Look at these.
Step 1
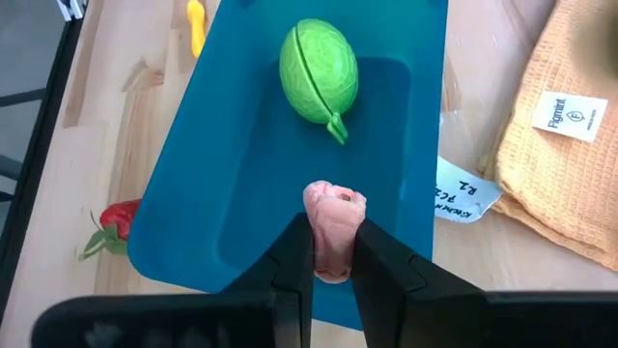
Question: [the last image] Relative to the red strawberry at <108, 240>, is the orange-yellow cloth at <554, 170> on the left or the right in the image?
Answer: right

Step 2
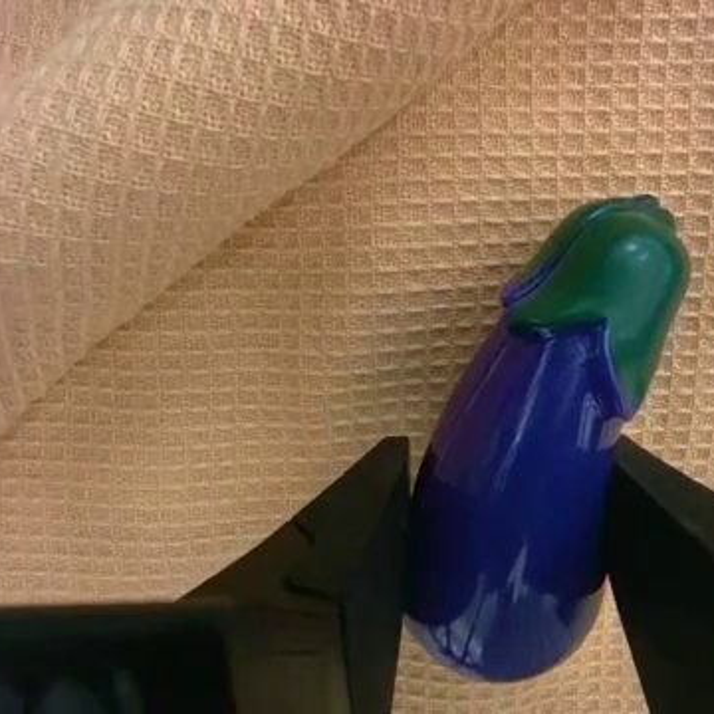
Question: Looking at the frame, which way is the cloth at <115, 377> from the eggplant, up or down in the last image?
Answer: up

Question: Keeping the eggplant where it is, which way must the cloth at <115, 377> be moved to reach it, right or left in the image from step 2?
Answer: right

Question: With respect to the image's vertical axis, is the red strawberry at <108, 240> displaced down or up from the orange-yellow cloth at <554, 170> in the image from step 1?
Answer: down

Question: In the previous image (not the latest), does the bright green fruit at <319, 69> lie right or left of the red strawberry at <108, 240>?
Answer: right

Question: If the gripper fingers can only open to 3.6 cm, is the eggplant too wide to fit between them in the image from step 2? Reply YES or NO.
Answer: NO

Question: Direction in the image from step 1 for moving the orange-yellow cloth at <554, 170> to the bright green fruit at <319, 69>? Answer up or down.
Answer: up

